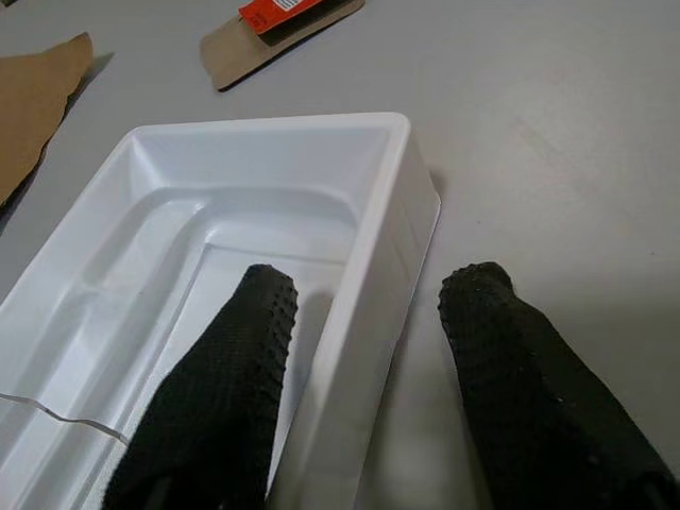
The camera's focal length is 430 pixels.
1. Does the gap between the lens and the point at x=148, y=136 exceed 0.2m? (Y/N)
N.
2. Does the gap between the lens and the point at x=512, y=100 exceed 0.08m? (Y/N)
Y.
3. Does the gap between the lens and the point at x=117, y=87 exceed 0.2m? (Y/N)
Y.
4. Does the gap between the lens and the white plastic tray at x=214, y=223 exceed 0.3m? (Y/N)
N.
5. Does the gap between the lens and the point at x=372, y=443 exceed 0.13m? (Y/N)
N.
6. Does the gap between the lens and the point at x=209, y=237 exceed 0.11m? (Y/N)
Y.
